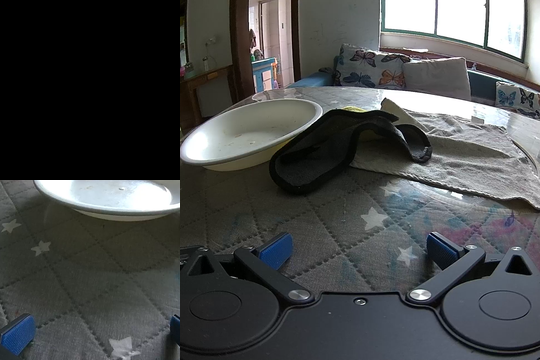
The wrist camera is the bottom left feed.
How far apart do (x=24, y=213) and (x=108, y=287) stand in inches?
5.96

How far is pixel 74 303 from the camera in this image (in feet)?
0.56

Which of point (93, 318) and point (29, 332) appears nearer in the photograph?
point (29, 332)

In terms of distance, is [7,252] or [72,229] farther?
[72,229]

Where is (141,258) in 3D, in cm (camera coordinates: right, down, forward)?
(4.8, -1.1, 20.2)

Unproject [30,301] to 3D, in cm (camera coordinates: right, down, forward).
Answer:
(-4.9, 2.6, 17.5)

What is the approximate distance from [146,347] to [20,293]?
11.1cm

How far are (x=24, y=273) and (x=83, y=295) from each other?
6.1 centimetres

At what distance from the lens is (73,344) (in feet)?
0.49

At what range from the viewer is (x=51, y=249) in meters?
0.21

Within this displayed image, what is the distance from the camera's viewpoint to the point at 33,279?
0.19 m

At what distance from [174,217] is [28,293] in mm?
187

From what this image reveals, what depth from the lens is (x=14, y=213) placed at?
259 mm

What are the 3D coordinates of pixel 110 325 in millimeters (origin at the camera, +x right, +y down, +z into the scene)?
(15, 41, 158)

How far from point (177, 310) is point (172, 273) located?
0.128ft

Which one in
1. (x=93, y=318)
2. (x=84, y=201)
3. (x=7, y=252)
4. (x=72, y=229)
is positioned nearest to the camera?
(x=93, y=318)

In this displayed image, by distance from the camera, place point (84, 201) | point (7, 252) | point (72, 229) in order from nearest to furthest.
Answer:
1. point (7, 252)
2. point (72, 229)
3. point (84, 201)

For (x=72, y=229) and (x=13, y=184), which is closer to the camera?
(x=72, y=229)

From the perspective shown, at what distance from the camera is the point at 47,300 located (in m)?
0.17

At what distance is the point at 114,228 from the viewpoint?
9.16 inches

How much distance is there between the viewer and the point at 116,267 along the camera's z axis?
0.20 metres

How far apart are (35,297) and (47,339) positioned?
0.04 m

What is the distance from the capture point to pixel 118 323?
15.8 centimetres
